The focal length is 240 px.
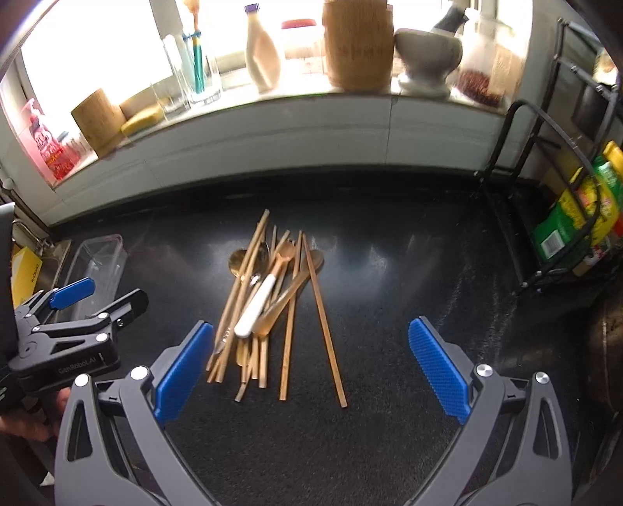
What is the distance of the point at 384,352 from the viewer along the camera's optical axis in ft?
0.876

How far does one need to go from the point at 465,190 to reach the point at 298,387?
1.450 feet

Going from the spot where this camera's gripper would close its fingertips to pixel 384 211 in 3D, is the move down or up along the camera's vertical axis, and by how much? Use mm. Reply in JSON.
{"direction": "up", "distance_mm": 109}

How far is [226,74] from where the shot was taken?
0.313m

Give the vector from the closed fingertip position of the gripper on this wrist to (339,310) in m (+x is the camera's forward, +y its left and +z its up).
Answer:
(0.172, -0.034, -0.034)

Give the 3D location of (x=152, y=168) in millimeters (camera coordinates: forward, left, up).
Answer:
(377, 321, 175)

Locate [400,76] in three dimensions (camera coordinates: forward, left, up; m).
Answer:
(0.270, -0.133, 0.273)

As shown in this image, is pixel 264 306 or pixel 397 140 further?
pixel 397 140

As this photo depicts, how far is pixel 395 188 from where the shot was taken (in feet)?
1.318

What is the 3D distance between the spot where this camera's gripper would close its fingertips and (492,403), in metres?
0.099

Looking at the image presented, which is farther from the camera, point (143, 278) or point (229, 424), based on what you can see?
point (143, 278)

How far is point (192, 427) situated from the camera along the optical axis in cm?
22.8

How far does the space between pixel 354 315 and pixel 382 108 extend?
29.5 cm

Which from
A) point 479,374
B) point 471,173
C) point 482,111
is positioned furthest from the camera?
point 471,173

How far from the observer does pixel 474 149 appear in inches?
12.56

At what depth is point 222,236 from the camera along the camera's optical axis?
386 mm

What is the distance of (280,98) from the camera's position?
286mm

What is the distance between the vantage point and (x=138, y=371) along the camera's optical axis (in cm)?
6.2

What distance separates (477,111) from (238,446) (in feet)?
1.913

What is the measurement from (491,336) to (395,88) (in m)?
0.381

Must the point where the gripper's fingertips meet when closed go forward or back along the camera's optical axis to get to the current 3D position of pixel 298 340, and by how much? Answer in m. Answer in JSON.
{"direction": "forward", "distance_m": 0.157}

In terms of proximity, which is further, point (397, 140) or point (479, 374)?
point (397, 140)

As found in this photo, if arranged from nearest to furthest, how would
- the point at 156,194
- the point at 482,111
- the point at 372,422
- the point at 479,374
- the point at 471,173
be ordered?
the point at 479,374
the point at 372,422
the point at 482,111
the point at 471,173
the point at 156,194

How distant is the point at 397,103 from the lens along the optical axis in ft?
0.914

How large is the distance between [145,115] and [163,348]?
0.399 metres

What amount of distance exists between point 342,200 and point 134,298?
341mm

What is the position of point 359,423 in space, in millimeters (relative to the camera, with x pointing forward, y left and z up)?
(224, -54, -195)
